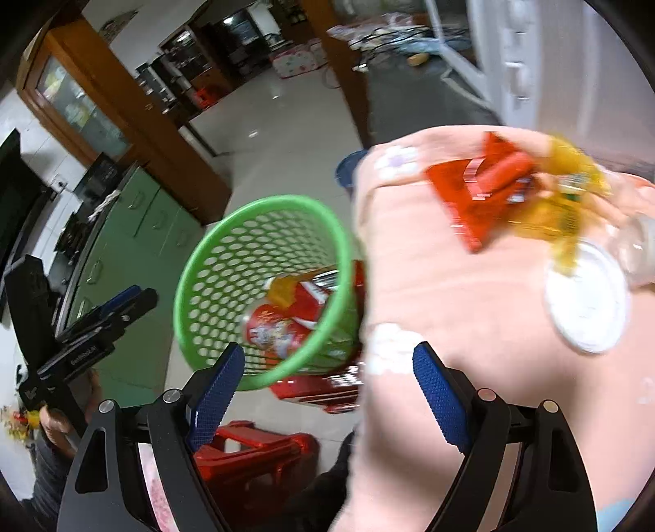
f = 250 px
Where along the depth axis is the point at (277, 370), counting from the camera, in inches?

9.4

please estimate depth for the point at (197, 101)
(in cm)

359.0

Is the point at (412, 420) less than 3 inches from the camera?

No

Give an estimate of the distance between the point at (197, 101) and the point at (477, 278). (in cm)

560.4

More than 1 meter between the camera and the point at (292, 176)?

Yes

